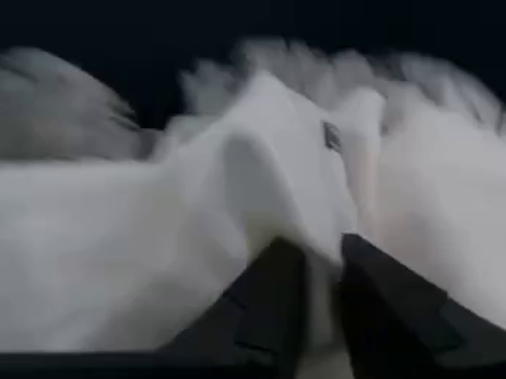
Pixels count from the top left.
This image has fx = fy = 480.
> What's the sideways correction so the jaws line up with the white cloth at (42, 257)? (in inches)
left 2.6
